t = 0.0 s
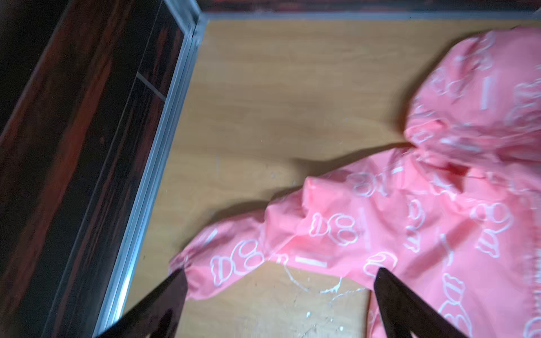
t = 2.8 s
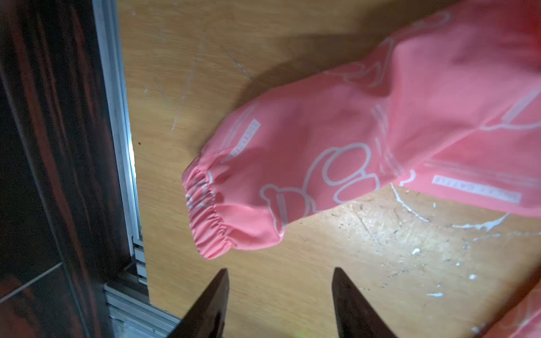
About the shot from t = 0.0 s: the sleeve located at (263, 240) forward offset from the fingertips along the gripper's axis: 14 centimetres
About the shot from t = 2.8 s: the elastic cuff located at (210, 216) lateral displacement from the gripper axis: 5 centimetres to the left
